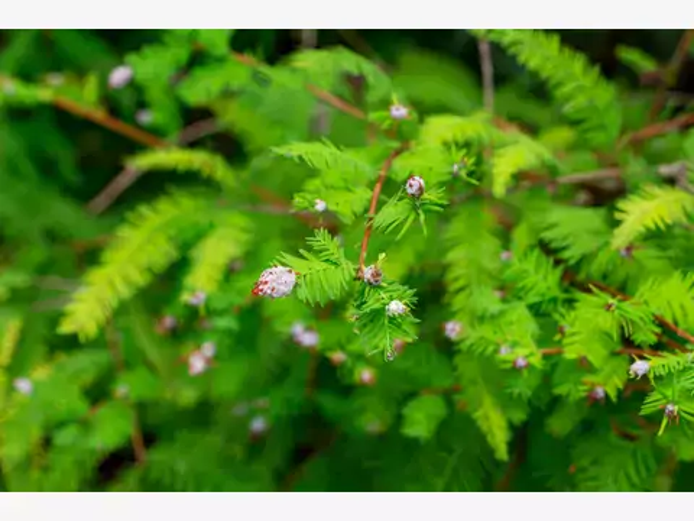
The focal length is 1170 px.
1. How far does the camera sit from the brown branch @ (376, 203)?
The depth of the brown branch @ (376, 203) is 0.487 m.
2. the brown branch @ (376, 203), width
The width of the brown branch @ (376, 203) is 0.003 m.
